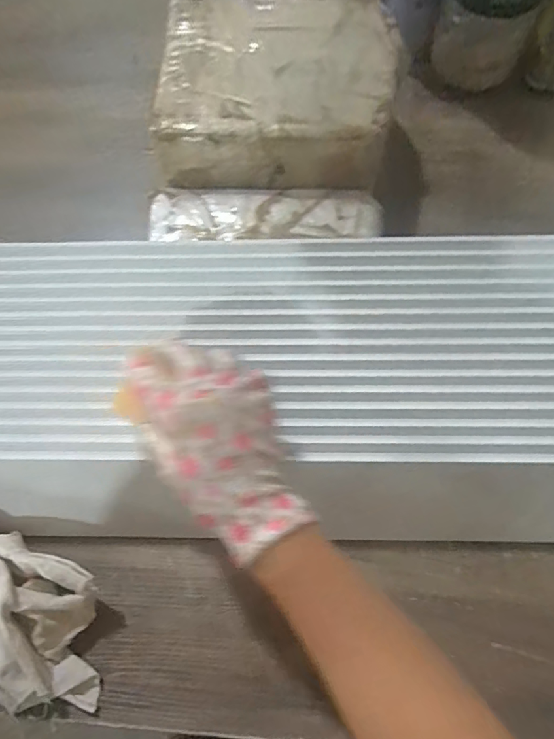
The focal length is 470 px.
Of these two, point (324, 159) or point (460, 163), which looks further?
point (460, 163)

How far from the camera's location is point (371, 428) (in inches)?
15.06

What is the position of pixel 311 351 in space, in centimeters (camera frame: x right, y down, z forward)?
(2.9, -0.6, 41.8)

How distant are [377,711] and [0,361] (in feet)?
1.328

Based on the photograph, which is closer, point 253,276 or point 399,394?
point 399,394

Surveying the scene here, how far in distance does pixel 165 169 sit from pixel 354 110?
0.186 metres

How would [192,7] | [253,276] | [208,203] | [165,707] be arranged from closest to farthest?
[165,707]
[253,276]
[208,203]
[192,7]

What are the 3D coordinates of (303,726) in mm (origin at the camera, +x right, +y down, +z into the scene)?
(22, 295, 325)

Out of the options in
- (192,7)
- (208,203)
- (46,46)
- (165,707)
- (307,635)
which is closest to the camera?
(307,635)

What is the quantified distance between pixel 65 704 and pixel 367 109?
591mm

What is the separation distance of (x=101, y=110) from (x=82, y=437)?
46.5 cm

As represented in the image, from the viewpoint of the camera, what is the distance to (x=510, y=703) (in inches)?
13.00

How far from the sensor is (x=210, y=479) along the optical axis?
277 millimetres

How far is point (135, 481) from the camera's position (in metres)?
0.383

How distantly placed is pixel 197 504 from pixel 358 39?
1.574 feet

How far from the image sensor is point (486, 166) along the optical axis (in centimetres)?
61.2

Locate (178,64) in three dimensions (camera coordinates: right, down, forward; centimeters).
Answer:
(-9.4, -26.9, 54.4)

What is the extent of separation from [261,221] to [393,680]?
1.368 feet

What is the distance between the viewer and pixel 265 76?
1.746ft

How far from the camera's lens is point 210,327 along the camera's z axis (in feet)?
1.418

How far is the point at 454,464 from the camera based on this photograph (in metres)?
0.364

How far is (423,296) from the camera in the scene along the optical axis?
441 mm
